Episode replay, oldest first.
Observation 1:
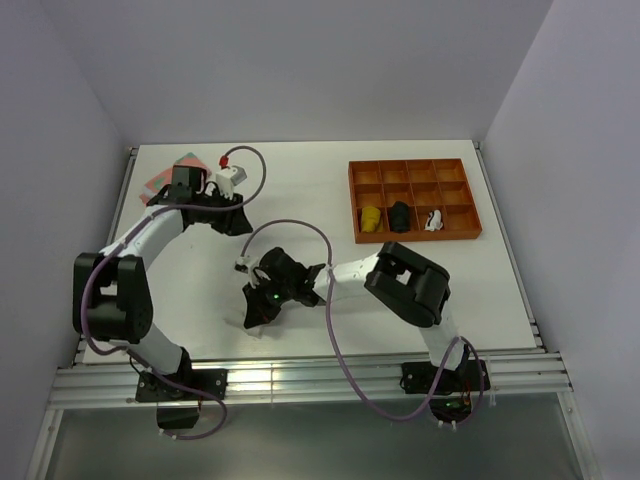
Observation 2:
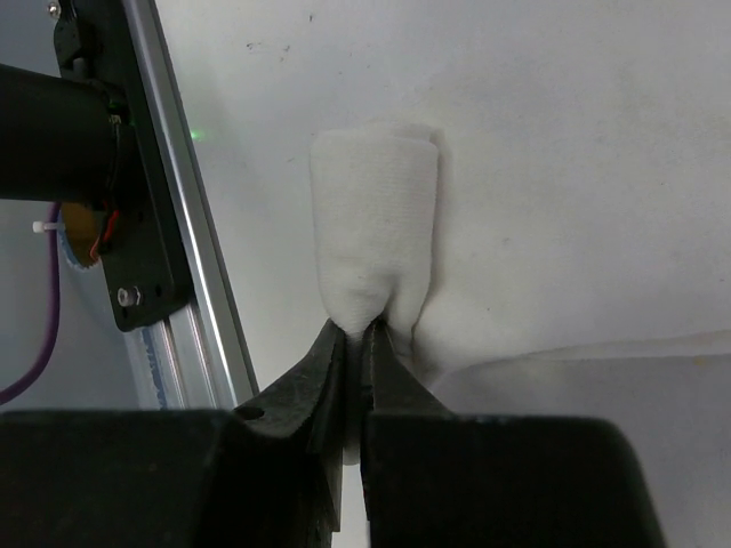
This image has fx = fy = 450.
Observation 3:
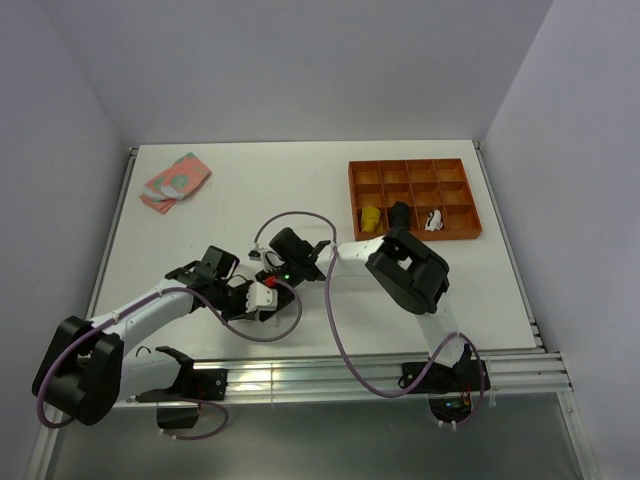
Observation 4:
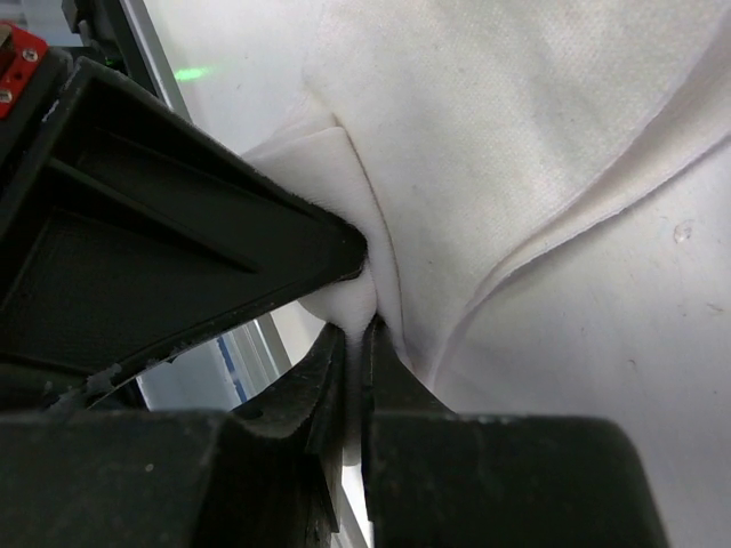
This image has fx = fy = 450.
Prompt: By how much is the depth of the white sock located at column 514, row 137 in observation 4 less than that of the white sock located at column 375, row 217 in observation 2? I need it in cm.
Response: 2.8 centimeters

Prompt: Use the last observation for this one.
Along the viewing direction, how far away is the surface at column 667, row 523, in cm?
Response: About 9.7 centimeters

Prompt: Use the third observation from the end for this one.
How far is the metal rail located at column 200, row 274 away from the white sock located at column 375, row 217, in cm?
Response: About 12.1 centimeters

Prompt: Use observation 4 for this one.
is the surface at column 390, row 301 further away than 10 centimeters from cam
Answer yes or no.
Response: Yes

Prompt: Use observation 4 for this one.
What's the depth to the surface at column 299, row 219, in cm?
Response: About 12.3 centimeters

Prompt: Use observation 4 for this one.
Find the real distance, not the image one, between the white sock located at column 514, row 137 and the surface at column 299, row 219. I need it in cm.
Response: About 5.9 centimeters

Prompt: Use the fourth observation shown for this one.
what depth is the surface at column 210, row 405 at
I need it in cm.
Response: About 36.0 centimeters

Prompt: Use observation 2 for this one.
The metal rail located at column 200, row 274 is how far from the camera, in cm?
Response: About 21.3 centimeters

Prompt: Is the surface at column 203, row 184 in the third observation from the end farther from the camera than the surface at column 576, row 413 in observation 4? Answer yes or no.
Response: Yes

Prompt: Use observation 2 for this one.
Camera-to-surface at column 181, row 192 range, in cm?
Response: About 21.7 centimeters

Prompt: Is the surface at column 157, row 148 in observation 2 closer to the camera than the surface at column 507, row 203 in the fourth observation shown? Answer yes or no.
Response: No

